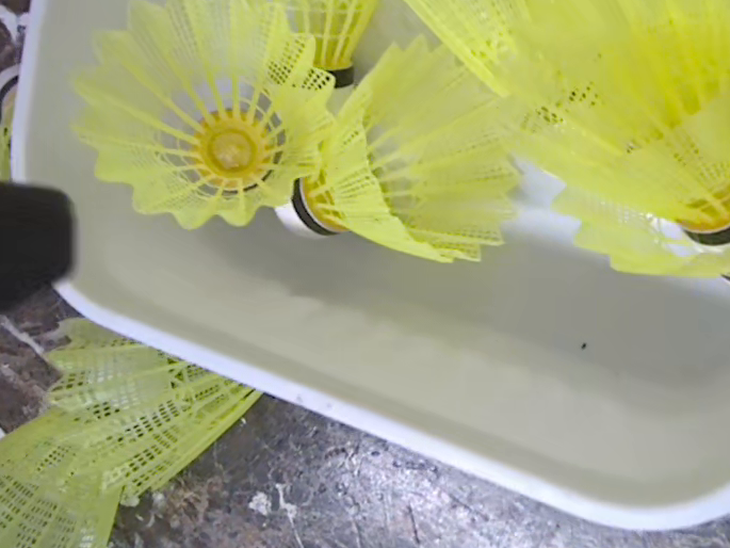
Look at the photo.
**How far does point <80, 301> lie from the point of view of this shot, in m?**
0.248 meters

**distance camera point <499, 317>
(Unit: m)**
0.244 meters

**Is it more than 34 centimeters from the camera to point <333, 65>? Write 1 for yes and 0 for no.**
0

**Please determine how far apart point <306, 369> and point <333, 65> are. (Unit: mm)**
94 millimeters

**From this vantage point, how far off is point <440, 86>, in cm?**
21.0 centimeters

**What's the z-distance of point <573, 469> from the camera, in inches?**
7.0 inches

